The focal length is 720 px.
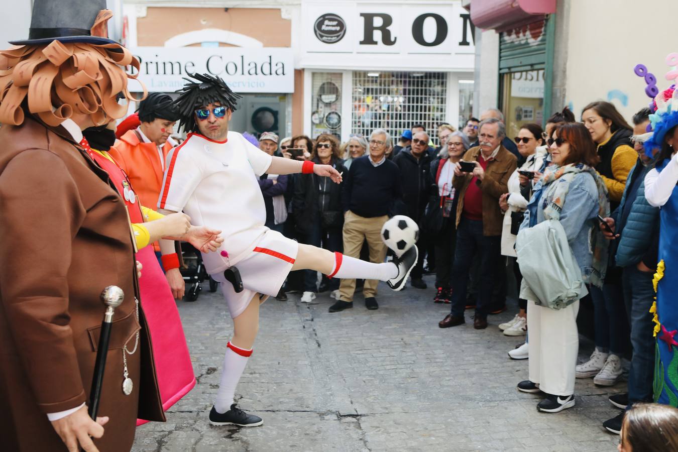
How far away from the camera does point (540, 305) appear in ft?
15.6

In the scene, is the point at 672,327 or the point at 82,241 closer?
the point at 82,241

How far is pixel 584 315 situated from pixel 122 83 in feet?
16.7

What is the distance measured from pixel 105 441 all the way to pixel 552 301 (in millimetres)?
3080

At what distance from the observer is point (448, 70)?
727 inches

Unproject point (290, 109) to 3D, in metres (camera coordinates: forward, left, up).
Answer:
(18.88, 1.29, 3.06)

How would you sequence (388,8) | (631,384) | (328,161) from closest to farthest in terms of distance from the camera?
(631,384)
(328,161)
(388,8)

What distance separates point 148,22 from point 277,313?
13.1m

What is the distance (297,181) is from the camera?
26.9 ft

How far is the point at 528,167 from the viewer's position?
6.34 metres

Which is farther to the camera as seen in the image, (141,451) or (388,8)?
(388,8)

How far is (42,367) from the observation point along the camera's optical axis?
1.98 m

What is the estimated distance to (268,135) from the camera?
8.61 meters

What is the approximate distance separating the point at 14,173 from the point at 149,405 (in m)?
1.03

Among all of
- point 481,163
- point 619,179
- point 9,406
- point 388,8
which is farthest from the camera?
point 388,8

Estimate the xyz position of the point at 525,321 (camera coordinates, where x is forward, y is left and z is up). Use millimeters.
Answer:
(6566, -1708, -876)

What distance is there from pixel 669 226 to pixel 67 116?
2980 millimetres

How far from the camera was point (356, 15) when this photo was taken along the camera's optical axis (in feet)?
59.8

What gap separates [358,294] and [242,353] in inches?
169

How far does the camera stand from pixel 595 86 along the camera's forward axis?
23.8 feet

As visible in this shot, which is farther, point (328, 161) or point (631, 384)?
point (328, 161)

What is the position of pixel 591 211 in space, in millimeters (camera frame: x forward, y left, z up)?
(4766, -1677, 95)

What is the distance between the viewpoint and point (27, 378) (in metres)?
2.08
